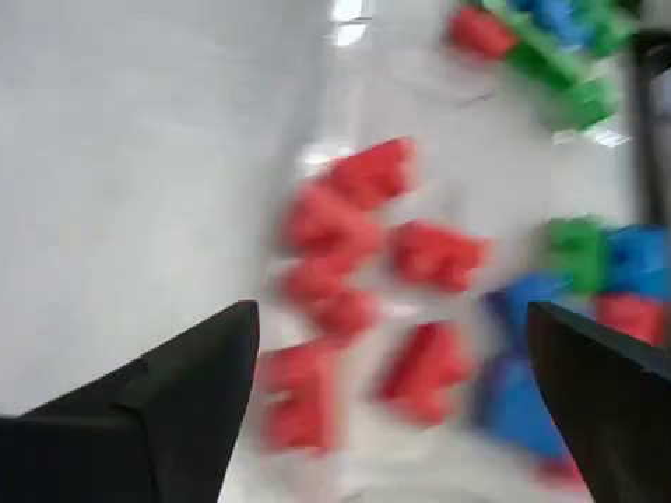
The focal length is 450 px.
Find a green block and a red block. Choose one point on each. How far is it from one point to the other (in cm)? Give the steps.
Green block: at (578, 239), depth ≈ 38.1 cm
Red block: at (431, 365), depth ≈ 29.7 cm
Offset in the image plane ≈ 16.4 cm
Depth offset = 38.1 − 29.7 = 8.4 cm
Total distance = √(offset in the image plane² + depth offset²) = √(16.4² + 8.4²) = 18.4 cm
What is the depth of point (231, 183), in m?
0.321
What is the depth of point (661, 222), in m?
0.448
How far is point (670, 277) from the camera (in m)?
0.396
